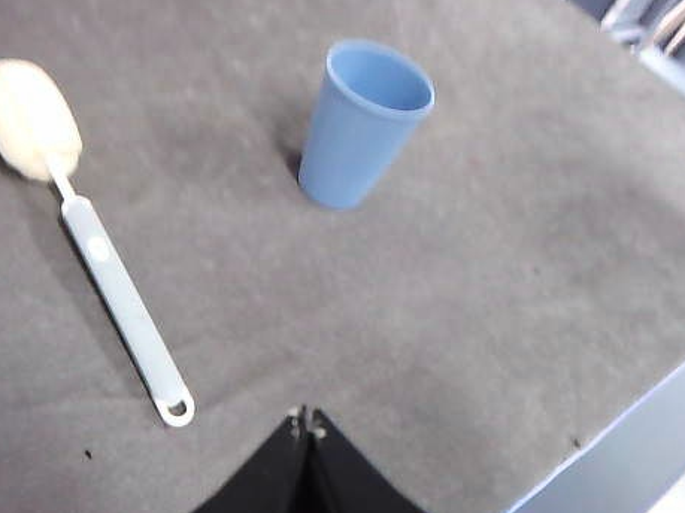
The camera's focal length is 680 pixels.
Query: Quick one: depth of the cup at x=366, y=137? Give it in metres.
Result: About 0.462 metres.
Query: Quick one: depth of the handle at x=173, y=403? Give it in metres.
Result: About 0.384 metres.
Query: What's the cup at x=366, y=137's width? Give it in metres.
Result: Looks like 0.069 metres.
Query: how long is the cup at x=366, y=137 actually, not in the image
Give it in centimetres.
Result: 12.0 centimetres.
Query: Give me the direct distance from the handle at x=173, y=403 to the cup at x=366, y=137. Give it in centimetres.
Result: ~21.9 centimetres
